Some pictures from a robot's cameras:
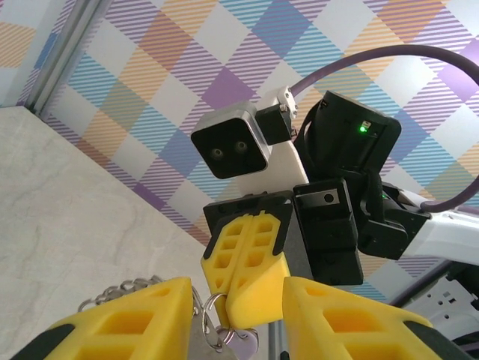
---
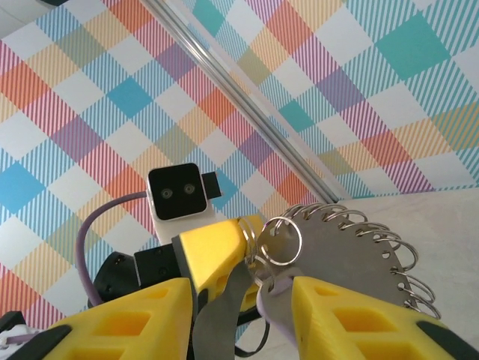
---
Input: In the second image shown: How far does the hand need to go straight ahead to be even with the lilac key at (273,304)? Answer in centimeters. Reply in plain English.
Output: The approach-axis offset between the TCP and the lilac key at (273,304) is 2.6 centimeters.
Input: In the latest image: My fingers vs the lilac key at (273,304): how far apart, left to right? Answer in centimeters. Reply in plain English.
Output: The arm's lateral step to align the jaws with the lilac key at (273,304) is 1.5 centimeters to the right.
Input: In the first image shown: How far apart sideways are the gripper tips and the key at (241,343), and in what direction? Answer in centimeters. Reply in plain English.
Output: The lateral shift required before the jaws line up with the key at (241,343) is 0.3 centimeters to the right.
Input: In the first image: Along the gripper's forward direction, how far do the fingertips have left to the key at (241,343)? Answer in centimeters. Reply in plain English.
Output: Counting only the direction the gripper points, the key at (241,343) is ahead of the jaw tips by 2.7 centimeters.
